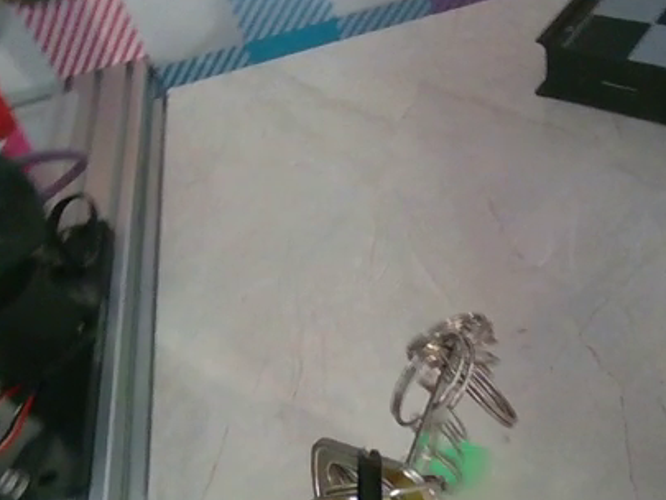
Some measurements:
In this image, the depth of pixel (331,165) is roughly 45 cm.
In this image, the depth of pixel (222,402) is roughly 34 cm.
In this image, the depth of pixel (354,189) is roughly 43 cm.
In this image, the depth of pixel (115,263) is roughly 42 cm.
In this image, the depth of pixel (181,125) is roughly 52 cm.
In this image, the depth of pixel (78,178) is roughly 50 cm.
